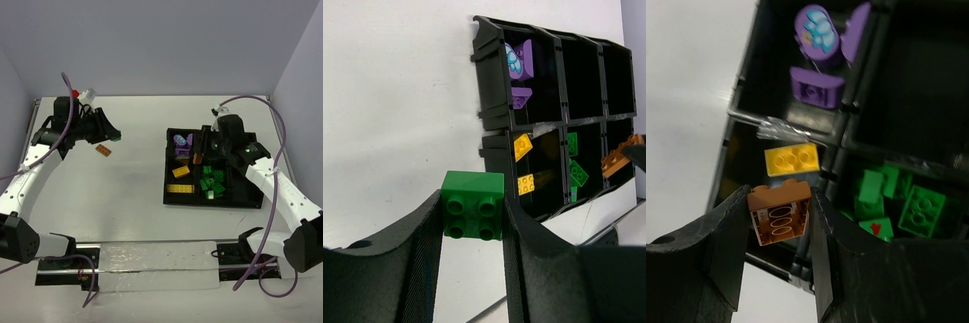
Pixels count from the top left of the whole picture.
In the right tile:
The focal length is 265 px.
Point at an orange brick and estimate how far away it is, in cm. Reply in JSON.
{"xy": [779, 220], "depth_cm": 15.3}
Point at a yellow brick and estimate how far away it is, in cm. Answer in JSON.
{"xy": [792, 159], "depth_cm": 31.0}
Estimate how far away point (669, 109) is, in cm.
39.7
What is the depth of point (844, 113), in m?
0.23
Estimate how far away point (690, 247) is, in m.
0.06
